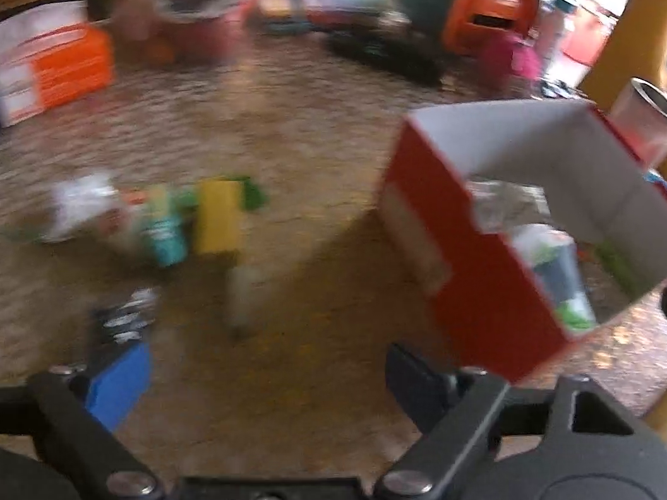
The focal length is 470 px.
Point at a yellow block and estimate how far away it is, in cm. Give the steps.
Position in the image: (218, 225)
Edge pixels: (194, 216), (244, 218)
Size in pixels = √((244 - 194)² + (218 - 216)²) = 50 px
Physical size ≈ 3.8 cm
Depth = focal length · physical size / size in pixels = 470 · 3.8 / 50 = 35.7 cm
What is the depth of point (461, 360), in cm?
33.7
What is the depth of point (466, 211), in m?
0.305
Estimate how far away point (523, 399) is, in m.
0.084
